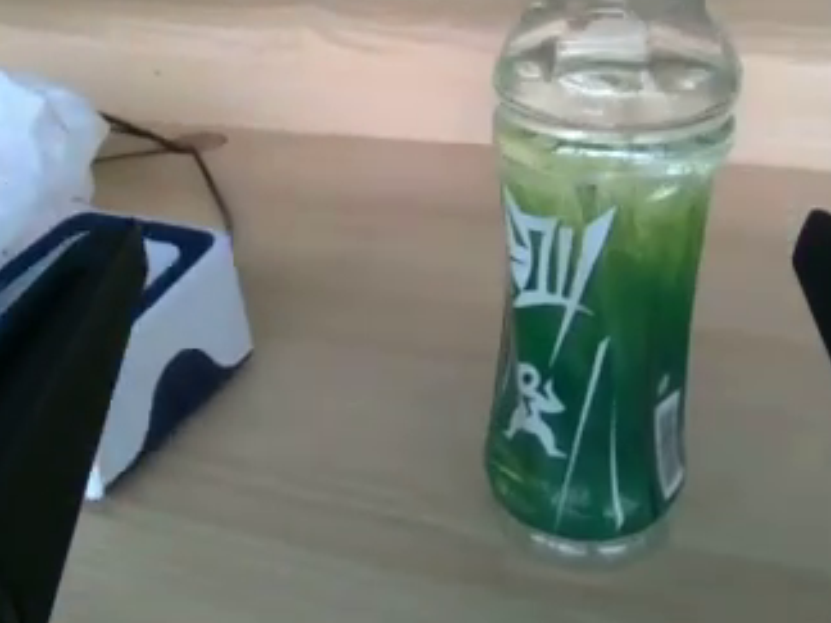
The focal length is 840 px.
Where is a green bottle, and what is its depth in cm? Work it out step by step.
Location: (606, 303)
Edge pixels: (501, 183), (714, 187)
Size in the image = √((714 − 501)² + (187 − 183)²) = 213 px
Real size ≈ 5.8 cm
Depth = focal length × real size ÷ size in the image = 840 × 5.8 ÷ 213 = 22.9 cm
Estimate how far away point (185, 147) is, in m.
0.66
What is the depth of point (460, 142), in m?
0.62
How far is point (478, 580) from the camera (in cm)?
27.8
